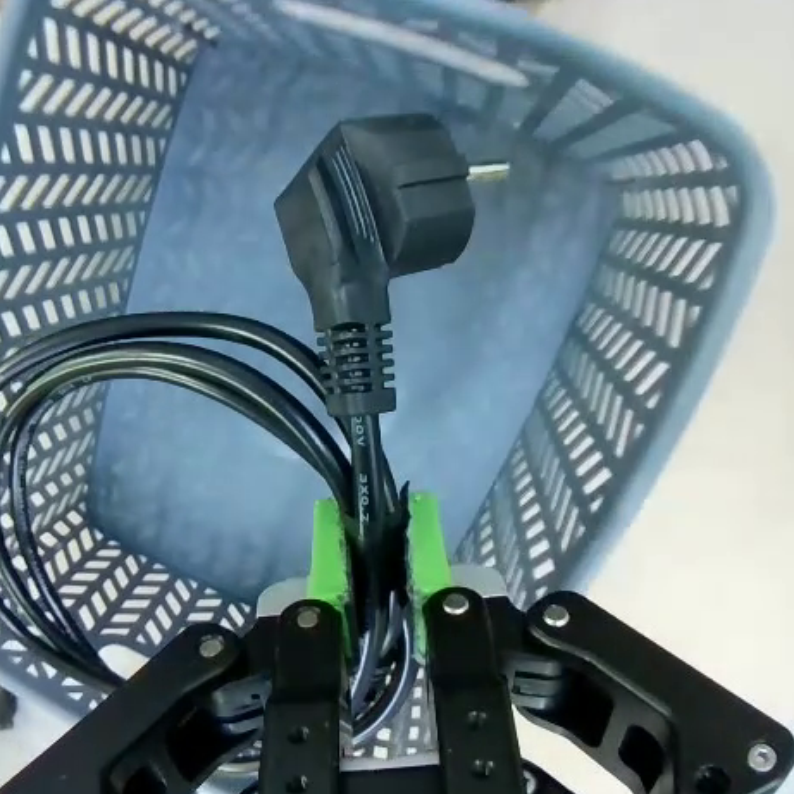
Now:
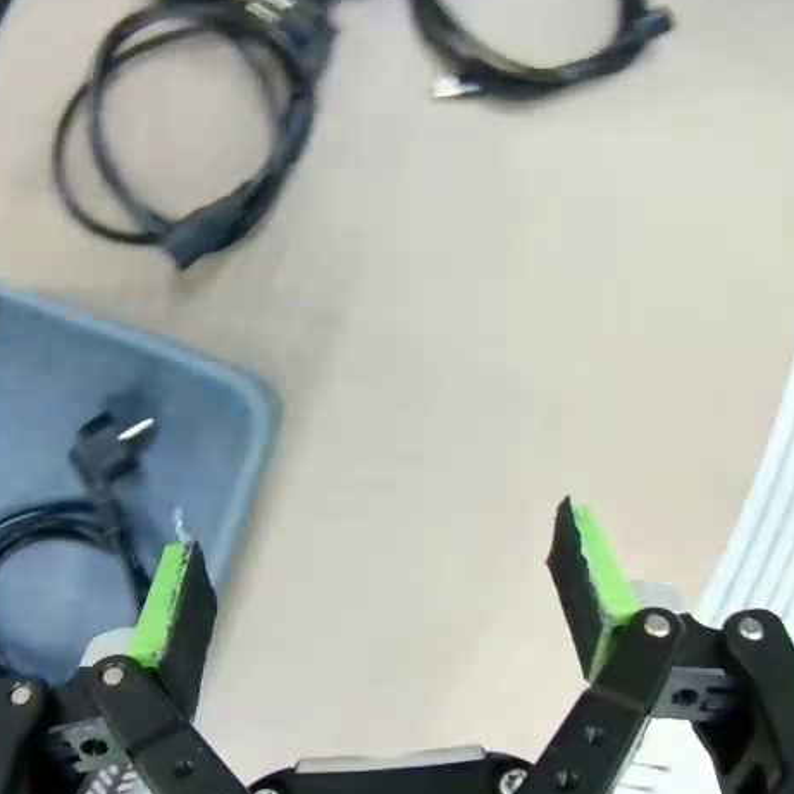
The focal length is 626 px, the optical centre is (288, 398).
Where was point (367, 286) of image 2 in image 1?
[718, 66]
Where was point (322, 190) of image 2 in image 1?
out of view
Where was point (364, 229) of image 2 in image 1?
out of view
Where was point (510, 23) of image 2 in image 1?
out of view
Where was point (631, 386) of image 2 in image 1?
out of view
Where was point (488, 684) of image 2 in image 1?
[782, 569]
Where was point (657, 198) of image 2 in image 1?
out of view
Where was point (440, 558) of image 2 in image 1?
[771, 415]
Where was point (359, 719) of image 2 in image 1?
[644, 608]
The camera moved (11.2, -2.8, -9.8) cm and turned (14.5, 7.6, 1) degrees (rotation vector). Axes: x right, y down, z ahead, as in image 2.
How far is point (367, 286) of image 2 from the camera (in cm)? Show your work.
Match in image 1: (718, 66)
Lens distortion: too large to triangulate
Depth by eye ~ 35.1 cm
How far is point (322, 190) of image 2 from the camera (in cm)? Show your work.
Match in image 1: out of view, so can't triangulate
Depth by eye ~ 35.0 cm
